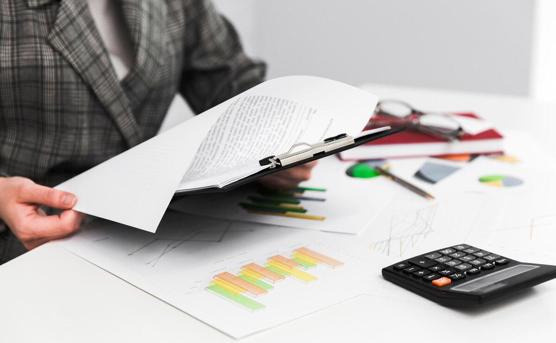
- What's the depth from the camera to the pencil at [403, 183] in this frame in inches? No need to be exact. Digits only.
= 36
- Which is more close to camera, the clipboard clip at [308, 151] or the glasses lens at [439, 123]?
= clipboard clip
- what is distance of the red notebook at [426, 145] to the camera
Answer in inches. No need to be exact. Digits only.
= 40
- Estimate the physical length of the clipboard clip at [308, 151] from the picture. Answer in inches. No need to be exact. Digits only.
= 4
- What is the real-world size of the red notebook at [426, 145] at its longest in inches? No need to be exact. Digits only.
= 8
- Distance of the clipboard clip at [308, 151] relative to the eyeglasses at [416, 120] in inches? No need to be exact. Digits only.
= 14
